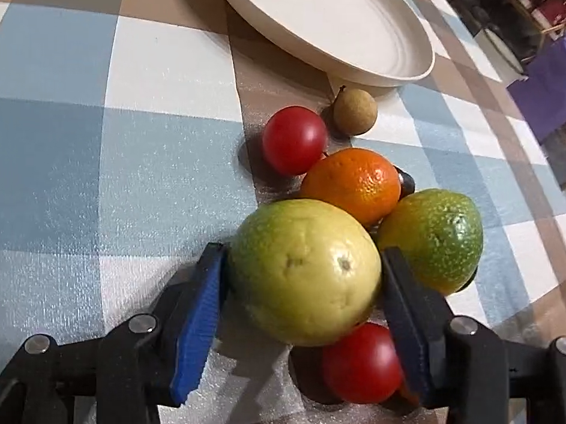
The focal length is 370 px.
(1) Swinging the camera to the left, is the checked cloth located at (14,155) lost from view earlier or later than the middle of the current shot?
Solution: later
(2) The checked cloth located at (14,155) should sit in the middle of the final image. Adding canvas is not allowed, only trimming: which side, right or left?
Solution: right
